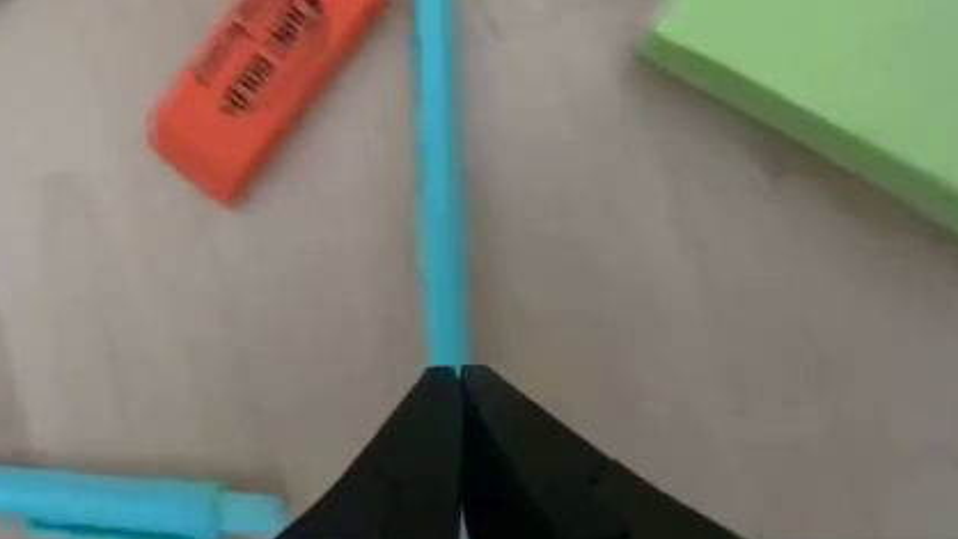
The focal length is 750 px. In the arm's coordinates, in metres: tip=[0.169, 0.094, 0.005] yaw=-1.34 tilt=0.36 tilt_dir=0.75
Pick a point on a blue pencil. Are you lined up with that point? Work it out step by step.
Blue pencil: at (432, 104)
Spot straight below the gripper: (461, 374)
Error right in the picture ≈ -0.005 m
Error up in the picture ≈ 0.045 m
Picture right, in the arm's axes = (cos(yaw), sin(yaw)) = (cos(-1.34), sin(-1.34)) = (0.229, -0.973)
Picture up, in the arm's axes = (-sin(yaw), cos(yaw)) = (0.973, 0.229)
Move = error right · picture right + error up · picture up = -0.005 · (0.229, -0.973) + 0.045 · (0.973, 0.229) = (0.043, 0.015) m
New position = tip + move = (0.169, 0.094) + (0.043, 0.015) = (0.212, 0.109) m
Length of the move = √(0.043² + 0.015²) = 0.046 m
Lined up (within 0.02 m)? 0.046 ≥ 0.02, so no
